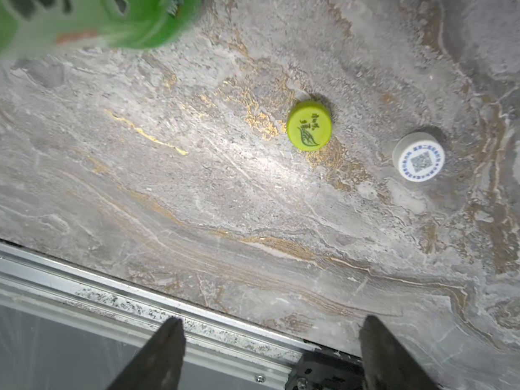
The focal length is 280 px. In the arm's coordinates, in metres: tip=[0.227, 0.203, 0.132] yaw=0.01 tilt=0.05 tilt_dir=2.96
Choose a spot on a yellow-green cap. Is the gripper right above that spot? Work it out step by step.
Yellow-green cap: at (309, 131)
Going straight down, the gripper lands at: (283, 164)
Error right in the picture ≈ 0.017 m
Error up in the picture ≈ 0.030 m
Picture right, in the arm's axes = (cos(yaw), sin(yaw)) = (cos(0.01), sin(0.01)) = (1.000, 0.010)
Picture up, in the arm's axes = (-sin(yaw), cos(yaw)) = (-0.010, 1.000)
Move = error right × picture right + error up × picture up = 0.017 × (1.000, 0.010) + 0.030 × (-0.010, 1.000) = (0.017, 0.030) m
New position = tip + move = (0.227, 0.203) + (0.017, 0.030) = (0.244, 0.233) m
Length of the move = √(0.017² + 0.030²) = 0.034 m
Lined up (within 0.02 m)? 0.034 ≥ 0.02, so no
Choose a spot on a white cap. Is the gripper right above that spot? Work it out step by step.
White cap: at (421, 162)
Going straight down, the gripper lands at: (283, 164)
Error right in the picture ≈ 0.092 m
Error up in the picture ≈ 0.011 m
Picture right, in the arm's axes = (cos(yaw), sin(yaw)) = (cos(0.01), sin(0.01)) = (1.000, 0.010)
Picture up, in the arm's axes = (-sin(yaw), cos(yaw)) = (-0.010, 1.000)
Move = error right × picture right + error up × picture up = 0.092 × (1.000, 0.010) + 0.011 × (-0.010, 1.000) = (0.092, 0.012) m
New position = tip + move = (0.227, 0.203) + (0.092, 0.012) = (0.319, 0.215) m
Length of the move = √(0.092² + 0.012²) = 0.093 m
Lined up (within 0.02 m)? 0.093 ≥ 0.02, so no
